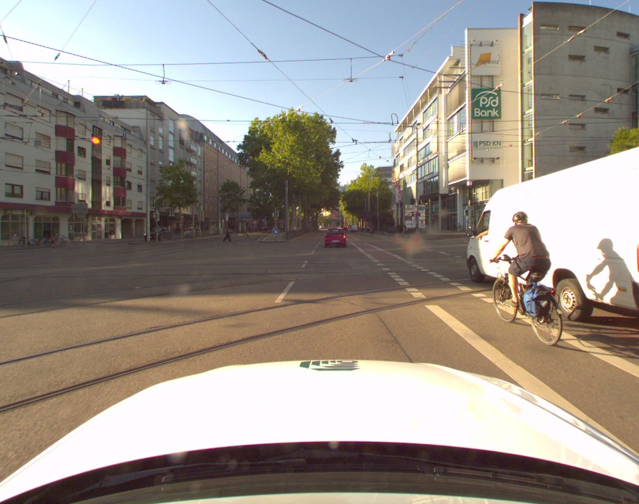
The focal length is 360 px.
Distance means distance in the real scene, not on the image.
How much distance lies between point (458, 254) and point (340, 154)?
4621cm

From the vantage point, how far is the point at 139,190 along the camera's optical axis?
2242 inches

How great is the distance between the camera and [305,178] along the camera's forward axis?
41173 mm

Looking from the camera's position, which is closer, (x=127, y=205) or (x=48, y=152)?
(x=48, y=152)

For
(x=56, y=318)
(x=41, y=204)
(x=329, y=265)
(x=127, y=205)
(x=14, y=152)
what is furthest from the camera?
(x=127, y=205)

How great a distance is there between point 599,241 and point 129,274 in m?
12.7

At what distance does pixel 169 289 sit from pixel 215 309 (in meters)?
2.97

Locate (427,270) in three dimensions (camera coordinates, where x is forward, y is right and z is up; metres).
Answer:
(12.52, 3.77, -0.62)

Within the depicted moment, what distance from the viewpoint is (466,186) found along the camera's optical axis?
51143 millimetres

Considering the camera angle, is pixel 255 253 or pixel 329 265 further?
pixel 255 253

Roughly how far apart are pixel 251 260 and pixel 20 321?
1127 centimetres

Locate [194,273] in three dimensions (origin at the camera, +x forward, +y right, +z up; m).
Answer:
(12.27, -4.24, -0.71)

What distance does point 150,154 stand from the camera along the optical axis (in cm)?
5988

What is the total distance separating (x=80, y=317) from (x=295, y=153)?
117 feet

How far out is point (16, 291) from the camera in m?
8.98

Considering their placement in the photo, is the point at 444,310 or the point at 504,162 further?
the point at 504,162

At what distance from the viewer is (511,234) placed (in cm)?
501

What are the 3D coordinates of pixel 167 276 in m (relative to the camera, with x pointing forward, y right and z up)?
(11.61, -4.85, -0.75)

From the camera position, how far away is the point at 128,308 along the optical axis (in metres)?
7.05

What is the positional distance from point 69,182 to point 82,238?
7276 mm

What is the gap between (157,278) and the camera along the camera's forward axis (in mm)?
11177

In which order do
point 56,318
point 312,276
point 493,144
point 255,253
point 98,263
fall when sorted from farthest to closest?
1. point 493,144
2. point 255,253
3. point 98,263
4. point 312,276
5. point 56,318

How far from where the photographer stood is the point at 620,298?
4.88m
